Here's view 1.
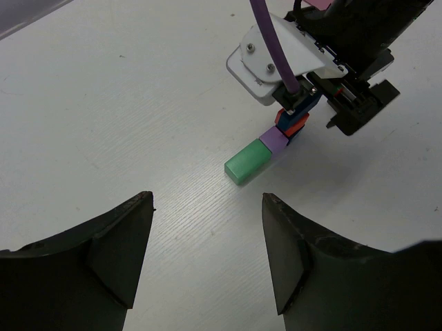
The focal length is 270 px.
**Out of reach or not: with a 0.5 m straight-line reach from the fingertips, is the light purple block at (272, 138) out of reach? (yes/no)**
No.

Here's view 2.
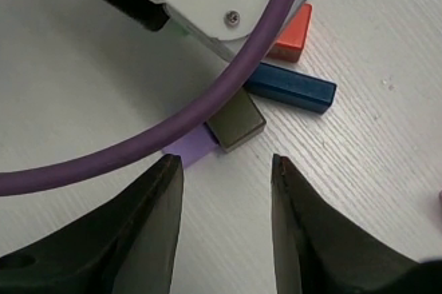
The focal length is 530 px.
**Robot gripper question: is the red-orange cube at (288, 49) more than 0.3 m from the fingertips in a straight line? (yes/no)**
No.

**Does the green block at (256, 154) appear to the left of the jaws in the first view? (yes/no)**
No.

